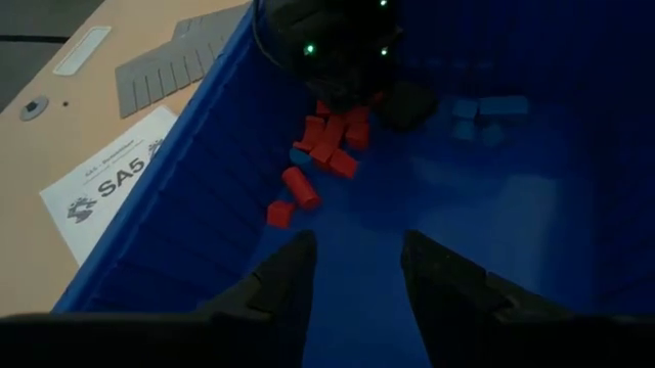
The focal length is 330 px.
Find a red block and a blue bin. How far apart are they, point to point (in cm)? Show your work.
Red block: pixel (280, 209), depth ≈ 46.4 cm
Blue bin: pixel (535, 204), depth ≈ 40.1 cm
Offset across the image ≈ 32.0 cm
Depth offset = 46.4 - 40.1 = 6.3 cm
Straight-line distance = sqrt(offset across the image^2 + depth offset^2) = sqrt(32.0^2 + 6.3^2) = 32.6 cm
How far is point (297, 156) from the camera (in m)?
0.494
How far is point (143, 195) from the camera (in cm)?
28.4
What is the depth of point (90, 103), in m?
0.744
